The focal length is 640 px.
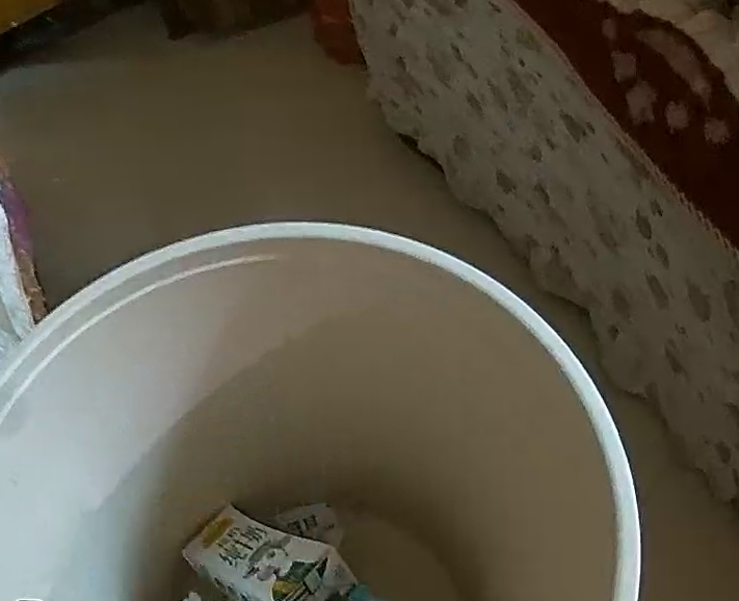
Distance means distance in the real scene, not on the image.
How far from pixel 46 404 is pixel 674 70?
442mm

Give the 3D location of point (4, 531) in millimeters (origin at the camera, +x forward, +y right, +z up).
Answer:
(241, -163, -101)

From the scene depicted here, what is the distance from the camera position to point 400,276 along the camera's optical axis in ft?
0.943

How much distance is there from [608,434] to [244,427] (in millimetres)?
237

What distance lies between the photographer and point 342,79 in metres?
1.148

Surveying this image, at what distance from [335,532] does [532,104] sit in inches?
16.83

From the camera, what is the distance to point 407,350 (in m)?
0.322

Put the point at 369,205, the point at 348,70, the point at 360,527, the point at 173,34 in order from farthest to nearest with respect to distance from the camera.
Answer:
the point at 173,34 → the point at 348,70 → the point at 369,205 → the point at 360,527

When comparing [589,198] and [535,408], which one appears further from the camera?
[589,198]

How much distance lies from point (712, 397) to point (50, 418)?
51.9 cm

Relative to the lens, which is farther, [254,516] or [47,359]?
[254,516]

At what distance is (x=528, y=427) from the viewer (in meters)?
0.271

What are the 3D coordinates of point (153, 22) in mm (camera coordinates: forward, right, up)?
(1486, -492, 741)

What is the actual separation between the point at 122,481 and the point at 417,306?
0.640 ft

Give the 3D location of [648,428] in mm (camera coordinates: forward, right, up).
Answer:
(640, 306, -117)

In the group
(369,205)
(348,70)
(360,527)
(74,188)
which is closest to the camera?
(360,527)

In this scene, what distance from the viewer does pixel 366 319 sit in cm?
32.1

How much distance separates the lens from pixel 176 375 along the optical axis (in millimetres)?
333

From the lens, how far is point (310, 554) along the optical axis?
0.344 metres

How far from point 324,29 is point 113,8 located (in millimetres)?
775

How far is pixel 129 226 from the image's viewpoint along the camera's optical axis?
0.940 meters

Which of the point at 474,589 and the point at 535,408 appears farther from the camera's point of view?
the point at 474,589

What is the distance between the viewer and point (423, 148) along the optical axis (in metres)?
0.899
